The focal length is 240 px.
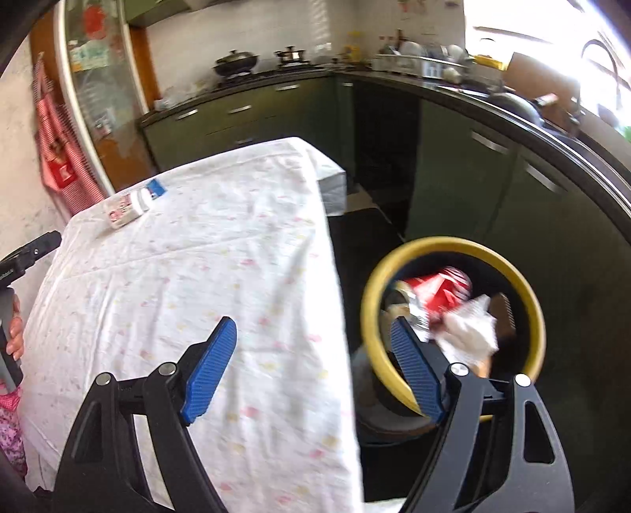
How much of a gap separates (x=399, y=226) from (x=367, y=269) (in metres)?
0.277

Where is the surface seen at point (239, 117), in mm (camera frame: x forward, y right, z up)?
(1283, -456, 877)

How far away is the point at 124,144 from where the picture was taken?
0.939 m

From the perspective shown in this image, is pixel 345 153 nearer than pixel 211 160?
No

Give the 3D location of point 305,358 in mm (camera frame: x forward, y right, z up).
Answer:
(166, -6, -73)

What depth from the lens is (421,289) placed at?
251mm

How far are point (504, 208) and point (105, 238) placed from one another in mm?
879

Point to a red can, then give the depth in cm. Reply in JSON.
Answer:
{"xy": [438, 287], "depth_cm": 25.3}

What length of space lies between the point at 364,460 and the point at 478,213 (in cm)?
83.5

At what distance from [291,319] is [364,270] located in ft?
3.004

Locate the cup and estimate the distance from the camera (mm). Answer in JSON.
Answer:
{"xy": [122, 210], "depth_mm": 313}

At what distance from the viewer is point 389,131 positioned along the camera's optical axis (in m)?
0.910

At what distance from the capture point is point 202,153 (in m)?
1.375

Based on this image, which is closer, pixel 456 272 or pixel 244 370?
pixel 244 370

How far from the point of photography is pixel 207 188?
36.5 cm

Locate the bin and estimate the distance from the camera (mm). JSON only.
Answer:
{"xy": [370, 315], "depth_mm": 236}

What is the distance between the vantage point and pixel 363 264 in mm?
1097

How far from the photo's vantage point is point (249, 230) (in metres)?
0.274

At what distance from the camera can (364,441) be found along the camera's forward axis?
0.497 meters

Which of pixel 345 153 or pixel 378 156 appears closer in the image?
pixel 378 156
